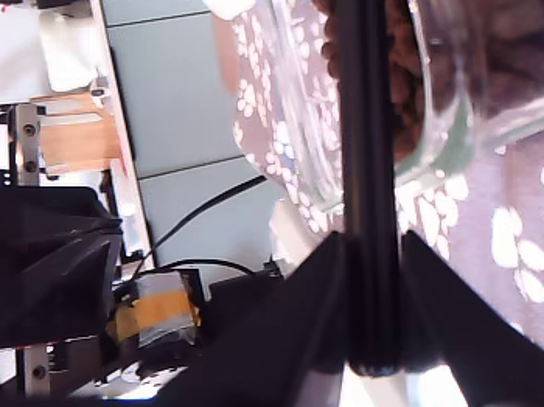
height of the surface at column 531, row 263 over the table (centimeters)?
0.0 centimeters
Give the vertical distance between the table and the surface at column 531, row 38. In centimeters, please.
4.0 centimeters
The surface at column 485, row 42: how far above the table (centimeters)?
5.0 centimeters
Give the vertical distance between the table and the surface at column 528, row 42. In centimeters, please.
4.1 centimeters
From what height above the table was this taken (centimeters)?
11.2 centimeters
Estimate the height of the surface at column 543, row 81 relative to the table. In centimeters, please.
3.8 centimeters
